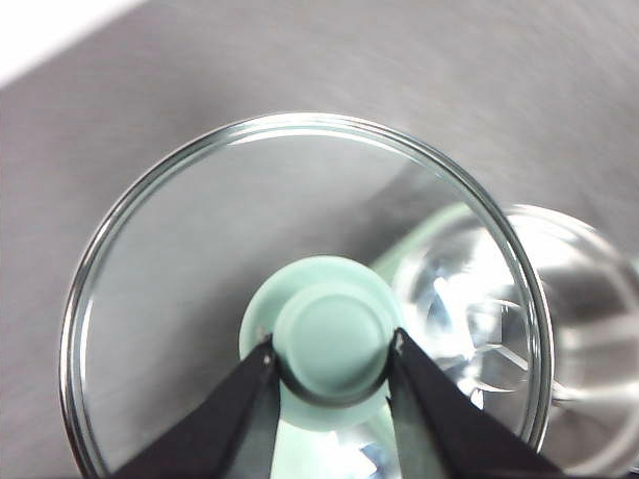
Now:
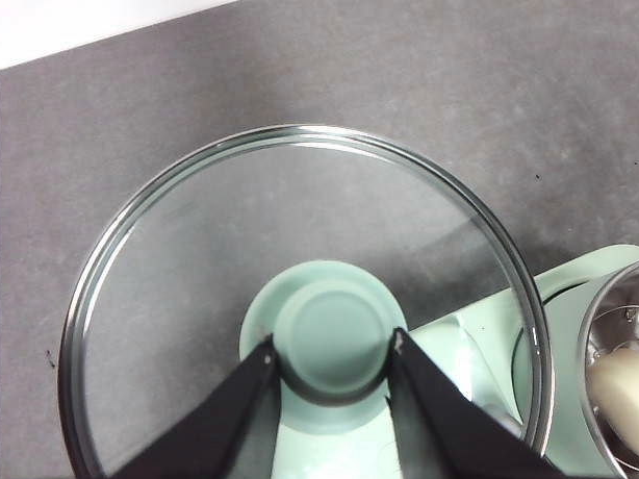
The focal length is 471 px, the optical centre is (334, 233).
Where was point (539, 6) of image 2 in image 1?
out of view
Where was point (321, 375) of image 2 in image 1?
moved
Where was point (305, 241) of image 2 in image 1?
[154, 288]
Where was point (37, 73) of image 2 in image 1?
out of view
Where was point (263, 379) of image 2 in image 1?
on the gripper
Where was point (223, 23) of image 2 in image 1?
[22, 88]
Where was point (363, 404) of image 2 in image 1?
moved
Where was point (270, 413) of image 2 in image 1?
on the gripper
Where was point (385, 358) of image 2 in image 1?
on the gripper
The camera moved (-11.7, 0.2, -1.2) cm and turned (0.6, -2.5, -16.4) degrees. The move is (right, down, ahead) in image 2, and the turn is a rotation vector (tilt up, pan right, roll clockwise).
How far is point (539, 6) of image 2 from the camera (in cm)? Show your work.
Same point in image 1: out of view, so can't triangulate
Depth ≈ 52.1 cm
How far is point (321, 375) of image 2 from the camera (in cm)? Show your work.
Same point in image 1: it moved, so can't triangulate
Depth ≈ 10.8 cm
